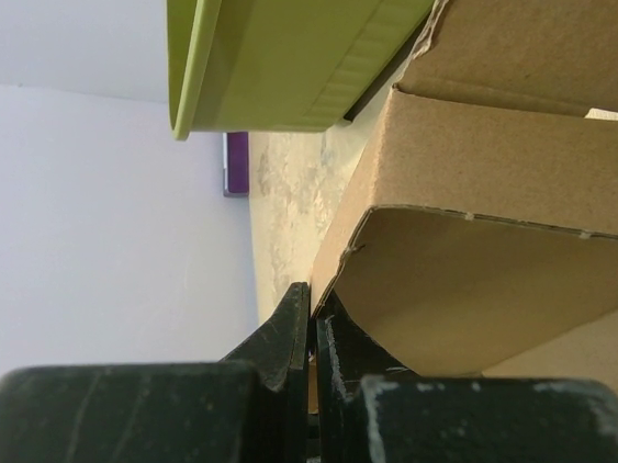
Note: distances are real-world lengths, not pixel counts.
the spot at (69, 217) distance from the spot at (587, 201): 79.2 cm.
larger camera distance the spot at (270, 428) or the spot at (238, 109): The spot at (238, 109).
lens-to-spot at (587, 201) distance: 9.6 cm.
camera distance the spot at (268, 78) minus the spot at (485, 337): 11.6 cm.
